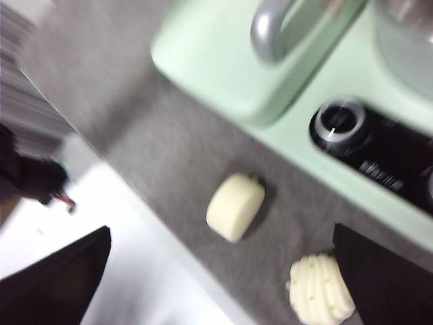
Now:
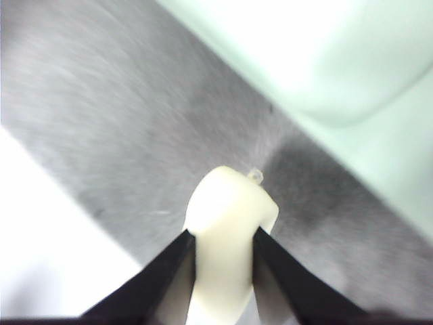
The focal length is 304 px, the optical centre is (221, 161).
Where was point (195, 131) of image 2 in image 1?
[213, 155]
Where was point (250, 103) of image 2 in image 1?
[241, 136]
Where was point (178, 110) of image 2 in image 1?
[205, 146]
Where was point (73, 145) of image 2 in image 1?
[150, 173]
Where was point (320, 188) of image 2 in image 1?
[281, 178]
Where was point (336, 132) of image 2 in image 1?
[262, 129]
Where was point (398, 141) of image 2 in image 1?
[288, 129]
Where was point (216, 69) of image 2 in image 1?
[224, 122]
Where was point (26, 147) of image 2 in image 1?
[126, 178]
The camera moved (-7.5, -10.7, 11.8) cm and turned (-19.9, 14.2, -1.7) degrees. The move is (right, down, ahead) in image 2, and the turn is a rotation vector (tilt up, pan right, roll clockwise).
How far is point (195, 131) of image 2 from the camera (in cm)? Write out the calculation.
In image 1: (213, 155)
Lens distortion: small
With the camera's turn undone = (213, 155) rotated by (19.9, -14.2, 1.7) degrees = (133, 39)
Shift in y = 39 - 131 = -92 px
Pixels from centre = 39 - 161 = -122 px
Depth = (focal length · move down - pixels from centre · move ahead) / shift = (304 · (-10.7) - (-122) · 11.8) / (-92) = (-3252.8 - (-1439.6)) / (-92) = -1813.2 / (-92) = 19.7 cm
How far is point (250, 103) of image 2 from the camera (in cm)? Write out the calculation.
In image 1: (241, 136)
Lens distortion: small
With the camera's turn undone = (241, 136) rotated by (19.9, -14.2, 1.7) degrees = (165, 19)
Shift in x = 165 - 250 = -85 px
Pixels from centre = 165 - 221 = -56 px
Depth = (focal length · move right - pixels from centre · move ahead) / shift = (304 · (-7.5) - (-56) · 11.8) / (-85) = (-2280 - (-660.8)) / (-85) = -1619.2 / (-85) = 19.0 cm
